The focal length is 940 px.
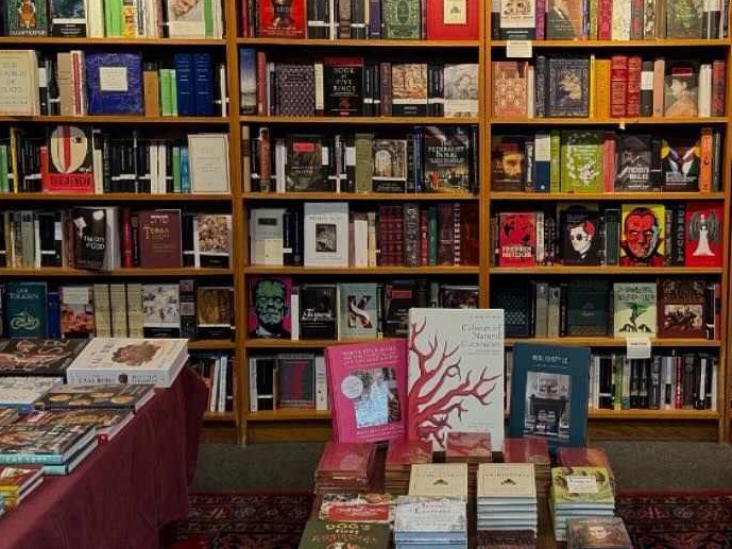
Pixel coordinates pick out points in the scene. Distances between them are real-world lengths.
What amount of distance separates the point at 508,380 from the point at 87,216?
2001 millimetres

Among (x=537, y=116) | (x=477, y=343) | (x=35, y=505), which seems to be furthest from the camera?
(x=537, y=116)

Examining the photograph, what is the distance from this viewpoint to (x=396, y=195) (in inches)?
166

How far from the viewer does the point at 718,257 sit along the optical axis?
413cm

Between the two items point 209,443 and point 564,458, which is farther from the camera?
point 209,443

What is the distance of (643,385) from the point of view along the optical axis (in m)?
4.27

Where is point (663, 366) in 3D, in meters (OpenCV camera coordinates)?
(1.37, 0.43, 4.24)

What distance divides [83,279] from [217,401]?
839 mm

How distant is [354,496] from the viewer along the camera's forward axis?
102 inches

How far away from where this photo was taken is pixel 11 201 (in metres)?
4.53

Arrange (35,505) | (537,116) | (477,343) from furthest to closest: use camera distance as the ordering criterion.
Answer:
(537,116)
(477,343)
(35,505)

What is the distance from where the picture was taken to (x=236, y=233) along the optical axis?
14.1 ft

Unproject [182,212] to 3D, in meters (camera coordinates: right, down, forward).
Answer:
(-0.82, -0.29, 4.41)

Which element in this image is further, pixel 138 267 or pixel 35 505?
pixel 138 267

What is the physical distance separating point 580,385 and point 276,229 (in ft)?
6.29

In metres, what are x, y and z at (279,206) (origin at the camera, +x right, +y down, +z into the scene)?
(-0.38, -0.32, 4.39)

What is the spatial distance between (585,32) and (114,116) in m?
2.10

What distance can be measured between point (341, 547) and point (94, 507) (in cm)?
68

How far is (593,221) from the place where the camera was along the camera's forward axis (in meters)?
4.19

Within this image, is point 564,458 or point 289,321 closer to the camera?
point 564,458

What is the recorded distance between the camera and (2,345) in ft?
11.3

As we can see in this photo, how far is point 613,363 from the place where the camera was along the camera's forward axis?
426 centimetres

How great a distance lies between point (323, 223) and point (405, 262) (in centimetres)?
41
